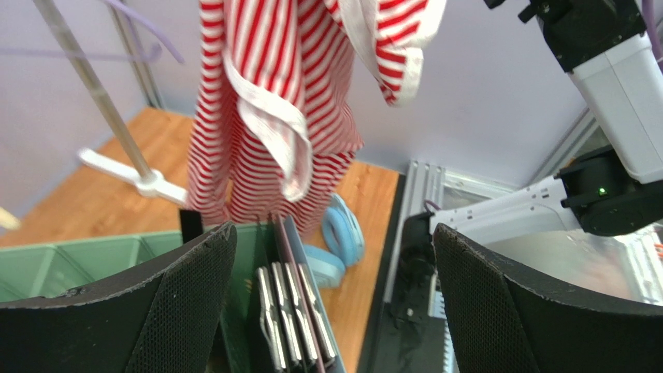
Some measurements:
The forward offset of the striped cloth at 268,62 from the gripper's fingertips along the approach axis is 5 inches.
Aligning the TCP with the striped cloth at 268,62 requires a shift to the left.
